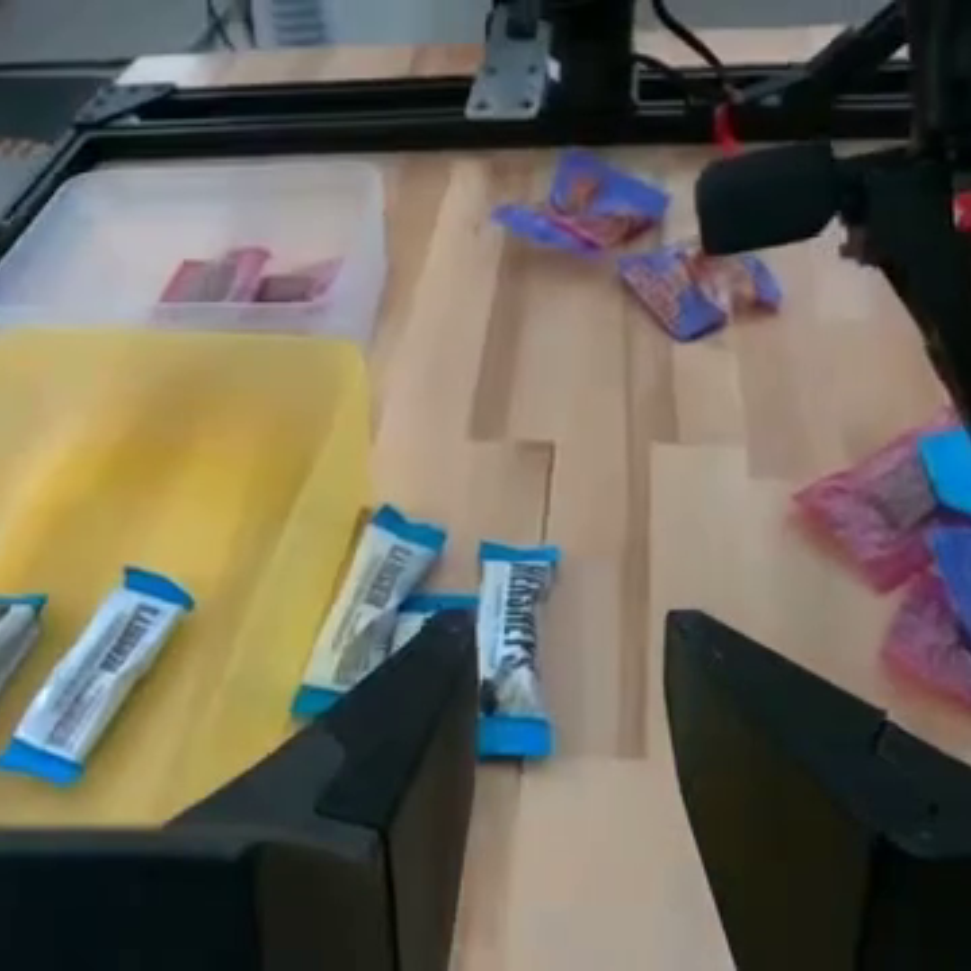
- If the candy wrapper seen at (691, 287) were moved farther out on its current side of the gripper, which way would it go in the image, right or left?
A) left
B) right
- B
- In a horizontally flipped print of this photo, which half, left or right, should you tell a friend to check for the part of the yellow bin seen at (152, 449)?
A) right
B) left
- A
- Would the candy wrapper survive a crop that discards the right half of the image?
A) no
B) yes
- A
